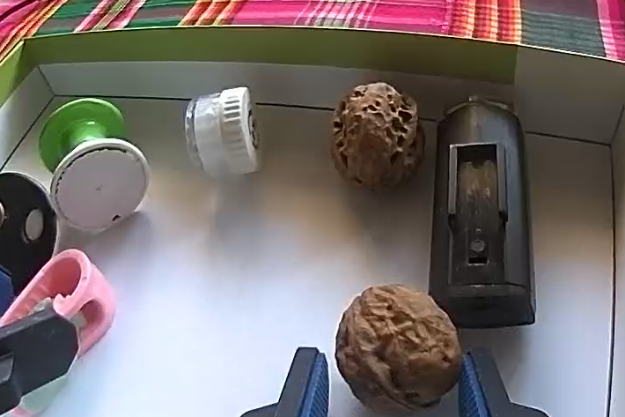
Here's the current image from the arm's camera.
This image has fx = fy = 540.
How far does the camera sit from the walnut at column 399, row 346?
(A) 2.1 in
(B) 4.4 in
(B)
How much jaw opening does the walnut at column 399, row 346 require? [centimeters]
2.6 cm
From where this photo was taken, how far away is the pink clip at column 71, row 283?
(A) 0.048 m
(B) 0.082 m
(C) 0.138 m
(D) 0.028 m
(C)
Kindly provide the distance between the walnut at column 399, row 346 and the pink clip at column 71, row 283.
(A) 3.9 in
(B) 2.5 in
(A)
